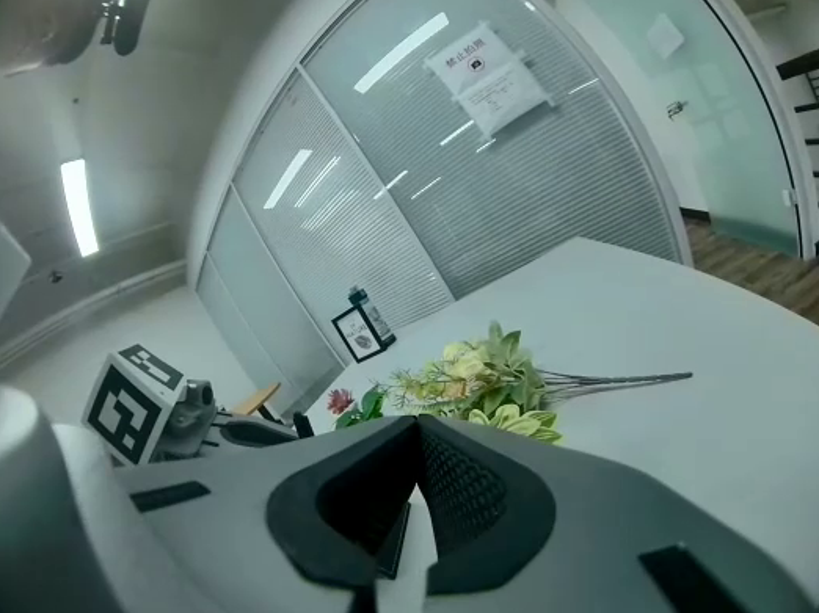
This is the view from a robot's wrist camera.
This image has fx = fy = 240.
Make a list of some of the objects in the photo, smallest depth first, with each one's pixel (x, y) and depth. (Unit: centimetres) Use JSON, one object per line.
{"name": "red flower", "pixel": [339, 400], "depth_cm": 45.9}
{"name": "dark bottle", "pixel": [358, 297], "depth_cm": 88.0}

